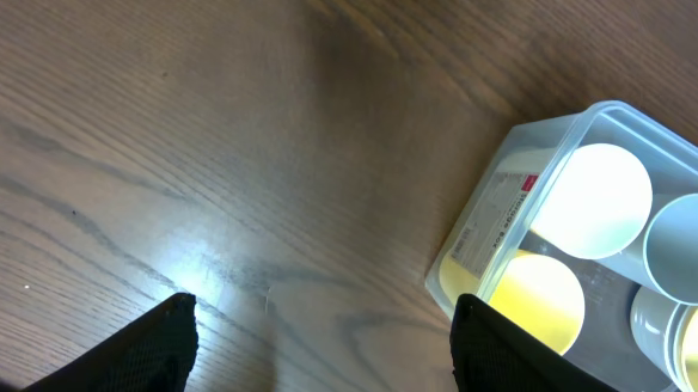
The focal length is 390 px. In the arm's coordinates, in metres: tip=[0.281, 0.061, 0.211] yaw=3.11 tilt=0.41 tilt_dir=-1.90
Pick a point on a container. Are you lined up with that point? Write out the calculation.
Container: at (495, 220)
Going straight down, the gripper lands at: (282, 200)
Gap right in the picture ≈ 0.143 m
Gap up in the picture ≈ -0.006 m
Picture right, in the arm's axes = (cos(yaw), sin(yaw)) = (cos(3.11), sin(3.11)) = (-1.000, 0.032)
Picture up, in the arm's axes = (-sin(yaw), cos(yaw)) = (-0.032, -1.000)
Move = gap right · picture right + gap up · picture up = 0.143 · (-1.000, 0.032) + (-0.006) · (-0.032, -1.000) = (-0.143, 0.011) m
Goal = tip + move = (0.281, 0.061) + (-0.143, 0.011) = (0.138, 0.072) m
Distance to move = √((-0.143)² + 0.011²) = 0.143 m
Lined up (within 0.02 m)? 0.143 ≥ 0.02, so no
